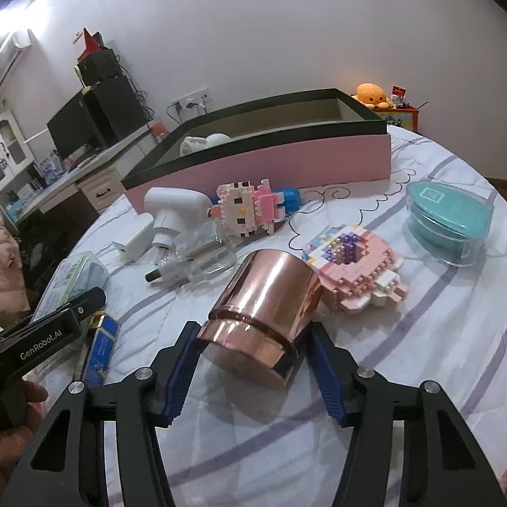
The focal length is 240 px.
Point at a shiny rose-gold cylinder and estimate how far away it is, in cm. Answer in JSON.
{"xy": [257, 319], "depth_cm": 9.5}
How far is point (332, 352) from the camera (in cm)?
8.9
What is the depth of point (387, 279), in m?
0.107
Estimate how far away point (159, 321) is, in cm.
15.8
